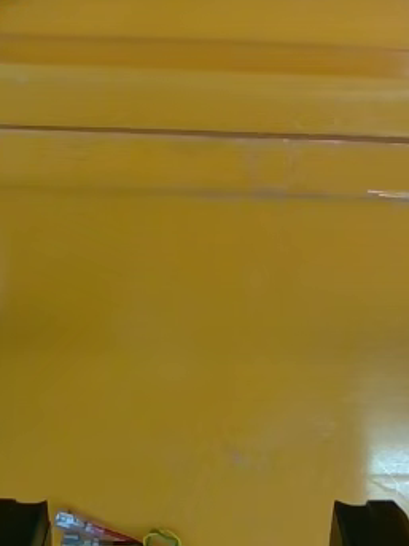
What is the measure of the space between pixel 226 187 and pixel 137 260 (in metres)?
0.082

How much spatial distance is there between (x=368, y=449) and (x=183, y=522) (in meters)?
0.086

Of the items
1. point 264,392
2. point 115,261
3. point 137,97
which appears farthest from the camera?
point 264,392

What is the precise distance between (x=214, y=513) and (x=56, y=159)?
0.612 ft

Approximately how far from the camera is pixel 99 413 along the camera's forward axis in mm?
261

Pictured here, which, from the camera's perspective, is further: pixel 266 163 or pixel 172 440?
pixel 172 440

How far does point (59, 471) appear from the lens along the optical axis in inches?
10.66

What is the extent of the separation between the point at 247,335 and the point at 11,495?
0.124m

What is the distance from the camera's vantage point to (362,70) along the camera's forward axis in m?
0.173

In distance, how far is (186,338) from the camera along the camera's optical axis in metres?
0.249

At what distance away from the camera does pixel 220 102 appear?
15.3 cm

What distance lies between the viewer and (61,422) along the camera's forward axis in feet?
0.858

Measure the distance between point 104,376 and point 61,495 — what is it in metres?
0.062

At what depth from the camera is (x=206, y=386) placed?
25.7 cm

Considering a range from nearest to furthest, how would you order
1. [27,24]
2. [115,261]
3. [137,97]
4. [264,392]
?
1. [137,97]
2. [27,24]
3. [115,261]
4. [264,392]

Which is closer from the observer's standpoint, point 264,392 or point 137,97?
point 137,97

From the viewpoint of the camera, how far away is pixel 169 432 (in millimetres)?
265

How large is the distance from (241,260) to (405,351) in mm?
77

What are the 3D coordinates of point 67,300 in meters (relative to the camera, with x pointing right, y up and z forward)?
(-0.052, -0.010, 0.241)

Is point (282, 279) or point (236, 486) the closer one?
point (282, 279)

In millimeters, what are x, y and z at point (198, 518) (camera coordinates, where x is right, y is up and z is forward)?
(-3, -106, 282)

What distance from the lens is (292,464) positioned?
0.273 m

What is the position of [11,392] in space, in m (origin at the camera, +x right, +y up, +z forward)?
(-0.077, -0.047, 0.255)
